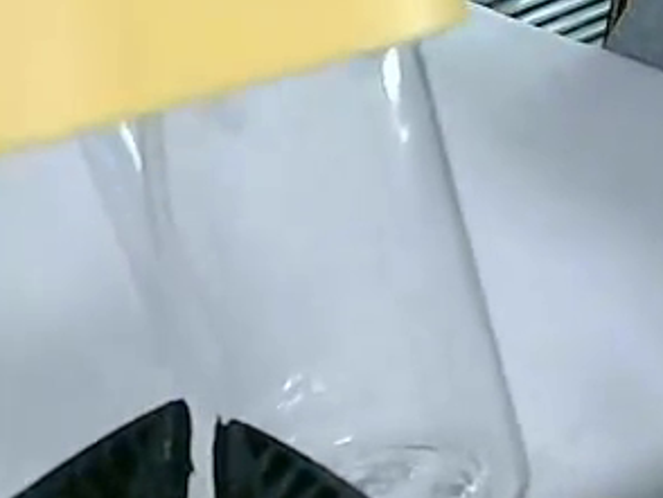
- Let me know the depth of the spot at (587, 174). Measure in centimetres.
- 49.8 cm.
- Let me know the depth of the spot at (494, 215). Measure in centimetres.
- 46.8 cm.
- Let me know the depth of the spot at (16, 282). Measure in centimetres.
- 41.1 cm.
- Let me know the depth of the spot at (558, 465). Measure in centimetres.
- 34.1 cm.
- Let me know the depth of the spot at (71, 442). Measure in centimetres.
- 33.9 cm.
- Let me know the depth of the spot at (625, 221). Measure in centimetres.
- 46.6 cm.
